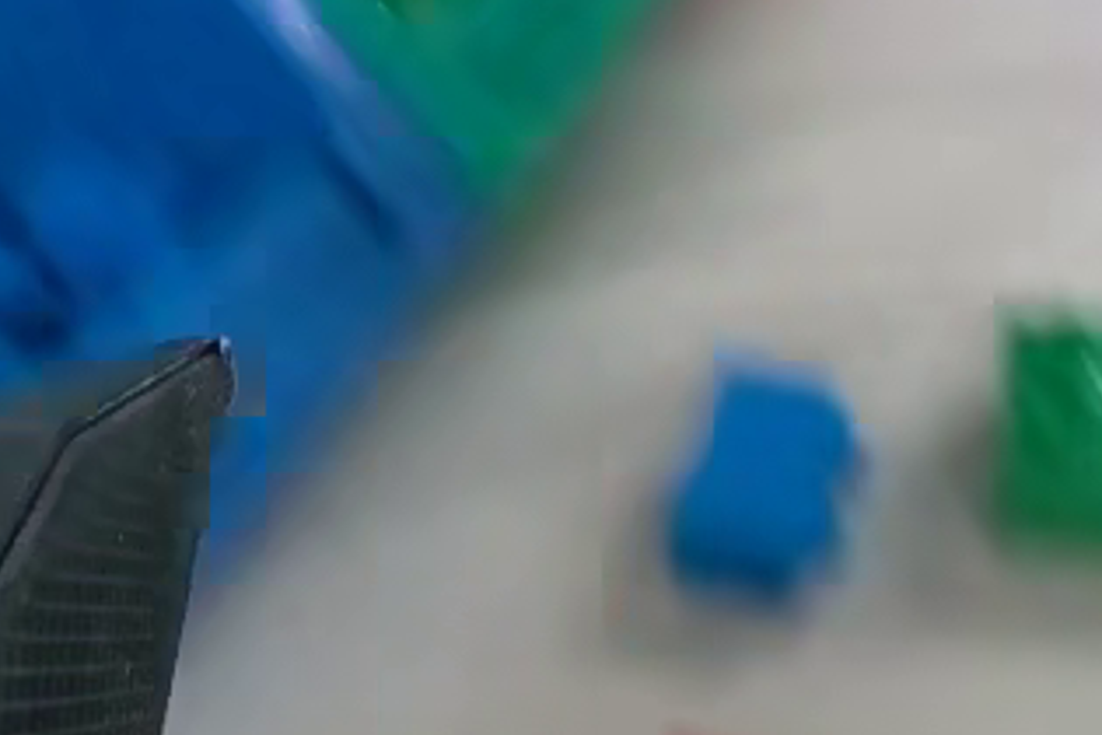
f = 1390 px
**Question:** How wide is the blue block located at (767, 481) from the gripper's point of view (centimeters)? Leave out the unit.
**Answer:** 2.3

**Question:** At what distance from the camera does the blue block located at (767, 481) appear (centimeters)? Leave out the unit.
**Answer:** 19.9

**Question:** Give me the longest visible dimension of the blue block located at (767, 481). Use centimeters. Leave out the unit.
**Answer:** 3.7

